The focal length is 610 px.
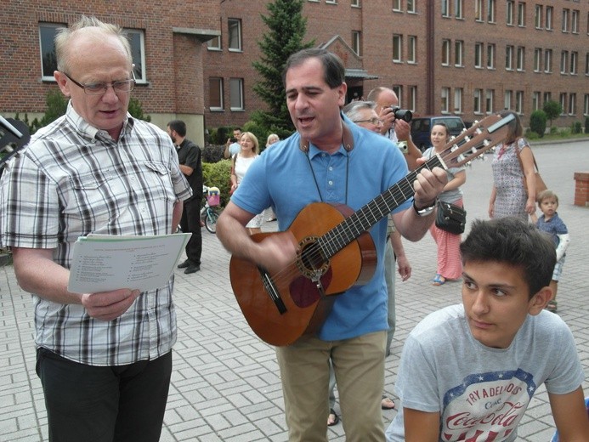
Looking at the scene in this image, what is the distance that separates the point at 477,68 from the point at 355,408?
4968 cm

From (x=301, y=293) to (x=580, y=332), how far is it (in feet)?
13.2

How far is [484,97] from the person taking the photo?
4969cm

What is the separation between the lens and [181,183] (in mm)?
2660

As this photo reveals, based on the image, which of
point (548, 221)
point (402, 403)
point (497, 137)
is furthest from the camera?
point (548, 221)

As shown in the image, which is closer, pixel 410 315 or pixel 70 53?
pixel 70 53

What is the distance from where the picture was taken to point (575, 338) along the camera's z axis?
220 inches

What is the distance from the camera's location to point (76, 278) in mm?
1806

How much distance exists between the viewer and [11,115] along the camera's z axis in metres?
21.4

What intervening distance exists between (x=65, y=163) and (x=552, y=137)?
49235mm

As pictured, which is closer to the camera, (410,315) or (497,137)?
(497,137)

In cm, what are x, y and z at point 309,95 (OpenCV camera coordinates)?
(7, -57, 278)

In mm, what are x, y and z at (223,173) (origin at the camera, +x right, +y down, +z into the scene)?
(-1782, -1178, 15328)

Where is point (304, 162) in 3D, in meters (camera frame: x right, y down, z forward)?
(0.05, -0.28, 2.91)

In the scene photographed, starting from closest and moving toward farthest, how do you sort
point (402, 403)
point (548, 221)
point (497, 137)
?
1. point (402, 403)
2. point (497, 137)
3. point (548, 221)

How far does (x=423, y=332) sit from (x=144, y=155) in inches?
49.6

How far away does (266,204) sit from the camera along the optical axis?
3.09m

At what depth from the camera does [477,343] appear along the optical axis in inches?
84.8

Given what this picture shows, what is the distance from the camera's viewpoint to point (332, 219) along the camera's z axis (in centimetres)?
279

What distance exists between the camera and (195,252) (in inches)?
363

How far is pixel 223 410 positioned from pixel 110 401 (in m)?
2.24

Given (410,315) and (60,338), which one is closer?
(60,338)

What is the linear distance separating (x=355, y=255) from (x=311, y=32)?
37464 mm
